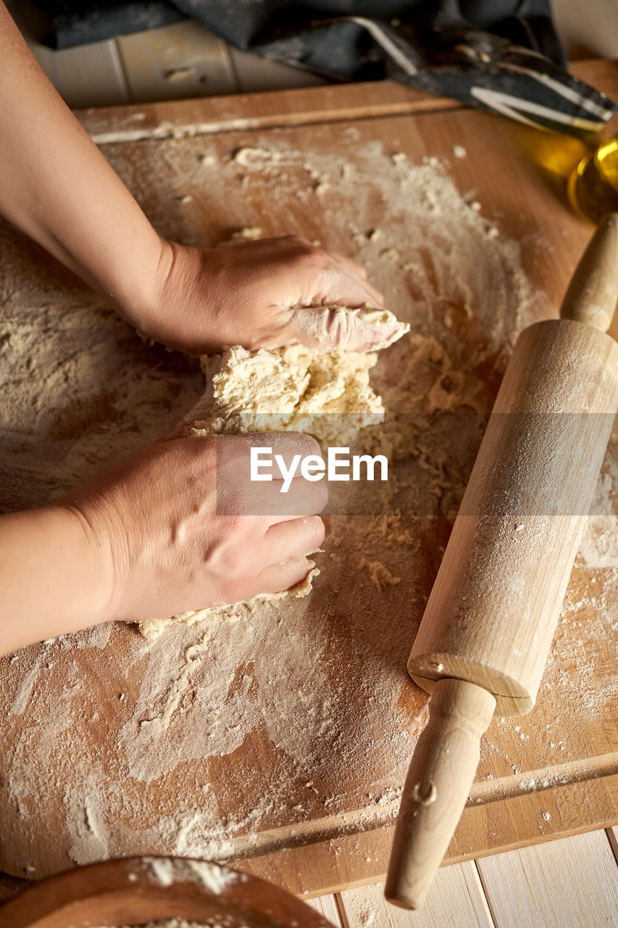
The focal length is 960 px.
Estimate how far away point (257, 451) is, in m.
0.531
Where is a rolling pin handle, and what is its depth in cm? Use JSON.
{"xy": [436, 788], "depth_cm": 46.5}
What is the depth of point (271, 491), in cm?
52.9
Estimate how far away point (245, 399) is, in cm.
55.4
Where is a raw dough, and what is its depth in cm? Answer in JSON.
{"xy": [284, 407], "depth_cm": 55.9}
